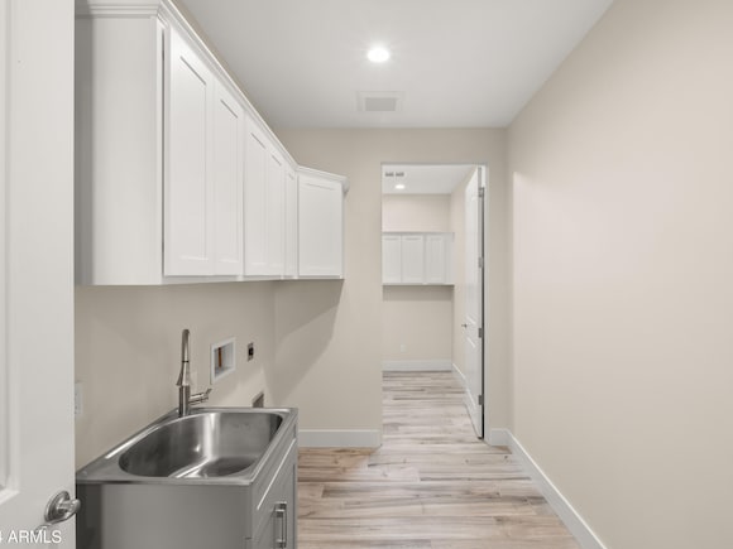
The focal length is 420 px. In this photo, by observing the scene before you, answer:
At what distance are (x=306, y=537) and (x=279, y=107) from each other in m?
2.78

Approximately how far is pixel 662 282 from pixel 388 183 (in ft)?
13.7

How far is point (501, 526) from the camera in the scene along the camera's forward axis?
2.33 m

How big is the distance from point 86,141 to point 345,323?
2.49m

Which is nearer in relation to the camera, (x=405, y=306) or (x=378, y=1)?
(x=378, y=1)

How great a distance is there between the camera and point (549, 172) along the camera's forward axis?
8.44 ft

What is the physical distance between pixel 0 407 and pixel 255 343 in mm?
2192

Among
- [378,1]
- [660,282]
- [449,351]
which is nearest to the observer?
[660,282]

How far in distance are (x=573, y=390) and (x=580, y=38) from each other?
1.88 meters

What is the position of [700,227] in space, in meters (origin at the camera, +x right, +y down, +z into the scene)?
(1.12, -0.16, 1.38)

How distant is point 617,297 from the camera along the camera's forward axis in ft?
6.06

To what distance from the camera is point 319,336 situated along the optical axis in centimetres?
344

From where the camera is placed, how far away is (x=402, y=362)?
241 inches

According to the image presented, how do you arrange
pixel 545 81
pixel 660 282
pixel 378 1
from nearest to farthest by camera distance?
pixel 660 282
pixel 378 1
pixel 545 81

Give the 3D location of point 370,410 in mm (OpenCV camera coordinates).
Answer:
(37, 1133, 3438)

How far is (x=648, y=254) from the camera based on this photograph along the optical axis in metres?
1.63

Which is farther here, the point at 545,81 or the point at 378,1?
the point at 545,81

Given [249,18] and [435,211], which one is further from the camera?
[435,211]

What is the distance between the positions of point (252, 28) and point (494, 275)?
8.11 ft

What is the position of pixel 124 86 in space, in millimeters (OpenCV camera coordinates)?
(-652, -507, 1128)

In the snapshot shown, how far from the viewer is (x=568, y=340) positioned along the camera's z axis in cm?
233

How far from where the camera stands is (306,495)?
2.69 metres

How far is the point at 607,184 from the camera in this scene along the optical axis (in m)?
1.93
